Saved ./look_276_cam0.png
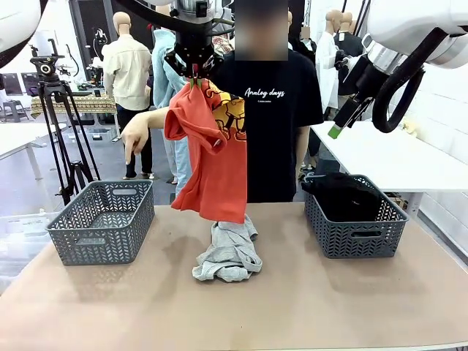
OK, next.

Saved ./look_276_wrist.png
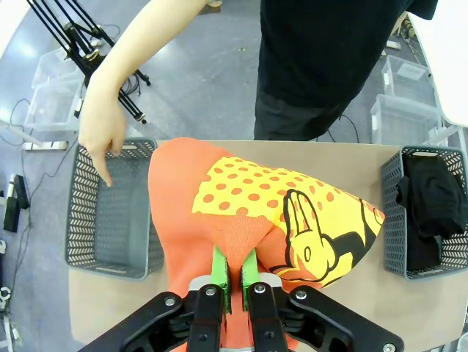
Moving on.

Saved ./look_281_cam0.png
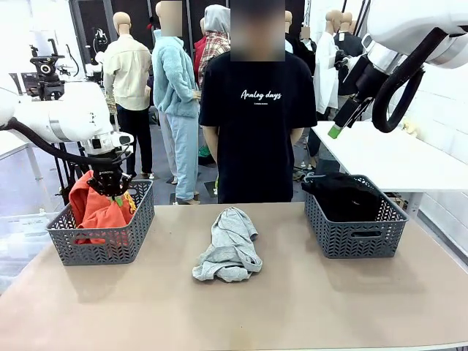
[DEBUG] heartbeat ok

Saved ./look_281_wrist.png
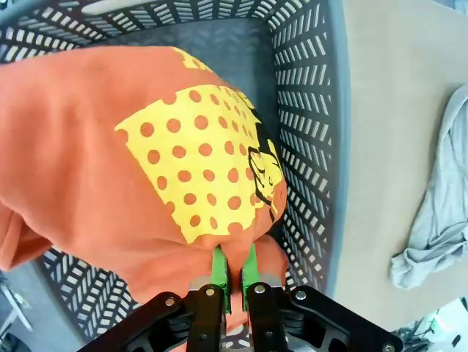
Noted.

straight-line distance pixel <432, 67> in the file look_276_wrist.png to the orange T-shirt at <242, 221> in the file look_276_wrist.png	0.983 m.
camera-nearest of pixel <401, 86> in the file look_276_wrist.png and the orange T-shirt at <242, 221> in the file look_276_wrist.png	The orange T-shirt at <242, 221> in the file look_276_wrist.png.
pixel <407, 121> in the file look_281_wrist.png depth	0.269 m.
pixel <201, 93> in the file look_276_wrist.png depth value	1.682 m.
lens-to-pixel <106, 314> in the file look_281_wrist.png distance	0.237 m.
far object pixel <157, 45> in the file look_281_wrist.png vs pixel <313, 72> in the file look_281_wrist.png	Pixel <157, 45> in the file look_281_wrist.png.
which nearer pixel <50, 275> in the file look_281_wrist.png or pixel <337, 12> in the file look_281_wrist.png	Pixel <337, 12> in the file look_281_wrist.png.
